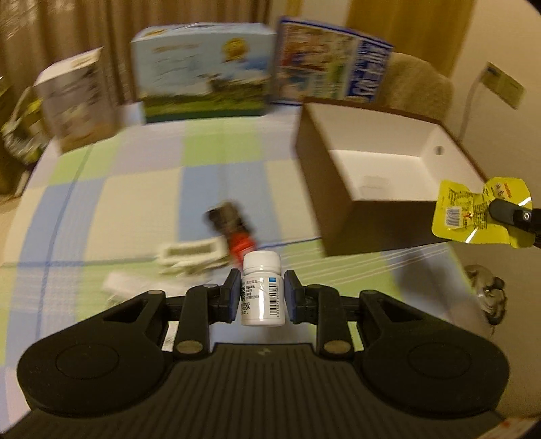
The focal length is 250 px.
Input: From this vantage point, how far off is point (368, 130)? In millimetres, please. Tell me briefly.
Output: Approximately 466 millimetres.
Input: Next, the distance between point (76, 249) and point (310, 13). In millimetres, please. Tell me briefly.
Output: It's about 944 millimetres.
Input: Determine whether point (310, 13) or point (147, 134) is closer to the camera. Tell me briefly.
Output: Point (147, 134), I think.
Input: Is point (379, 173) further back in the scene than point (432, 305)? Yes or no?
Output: yes
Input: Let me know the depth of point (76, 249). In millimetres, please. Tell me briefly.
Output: The depth is 298 millimetres.
